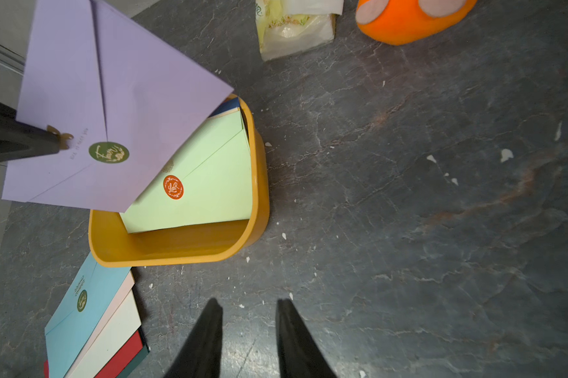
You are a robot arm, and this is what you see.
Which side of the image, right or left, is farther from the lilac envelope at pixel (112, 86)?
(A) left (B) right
B
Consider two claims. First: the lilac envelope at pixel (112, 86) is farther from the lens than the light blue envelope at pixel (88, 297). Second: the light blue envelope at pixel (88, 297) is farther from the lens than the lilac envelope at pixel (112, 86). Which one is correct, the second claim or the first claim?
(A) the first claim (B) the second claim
B
